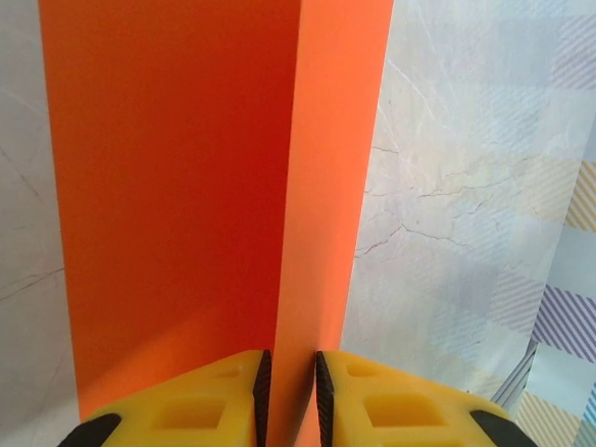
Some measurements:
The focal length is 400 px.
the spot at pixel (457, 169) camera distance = 21 centimetres
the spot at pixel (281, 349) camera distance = 8 centimetres
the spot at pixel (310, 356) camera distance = 10 centimetres
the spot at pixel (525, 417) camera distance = 62 centimetres
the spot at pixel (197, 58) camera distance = 7 centimetres
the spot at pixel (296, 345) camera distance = 9 centimetres
